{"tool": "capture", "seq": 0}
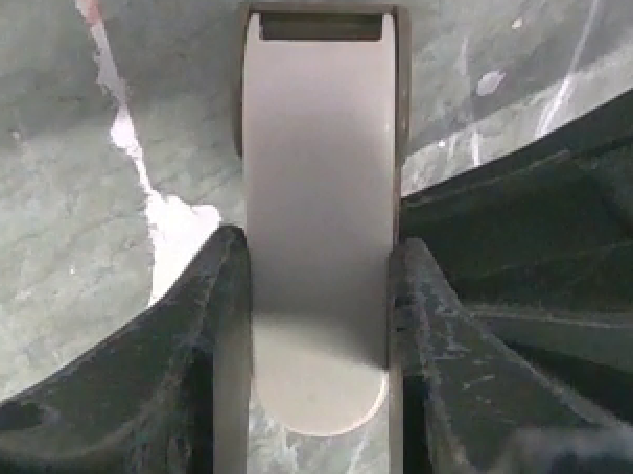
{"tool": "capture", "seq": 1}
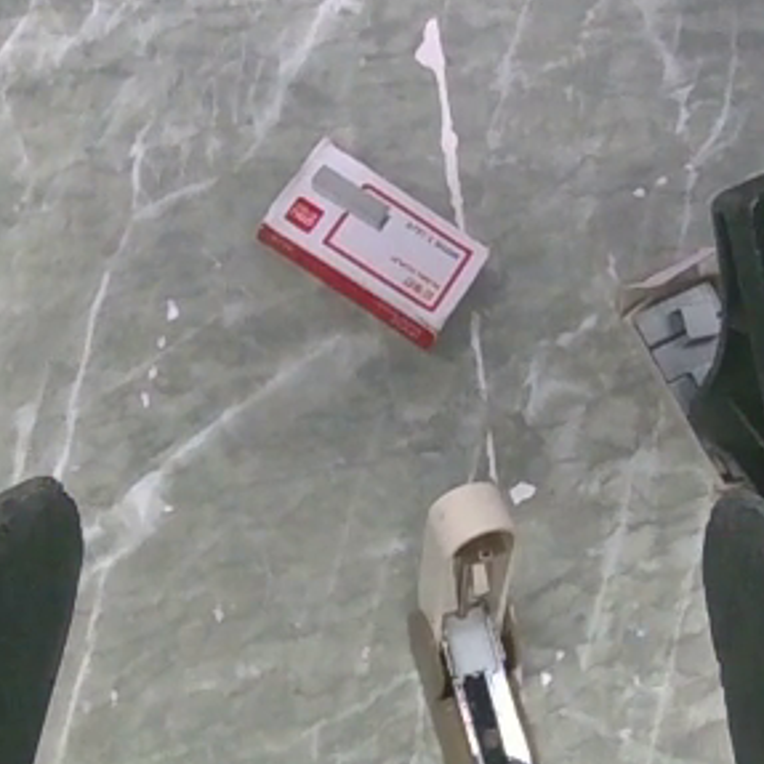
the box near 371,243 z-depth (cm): 37.8
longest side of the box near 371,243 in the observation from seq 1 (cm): 7.0
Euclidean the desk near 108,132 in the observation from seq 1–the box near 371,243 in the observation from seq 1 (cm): 9.7
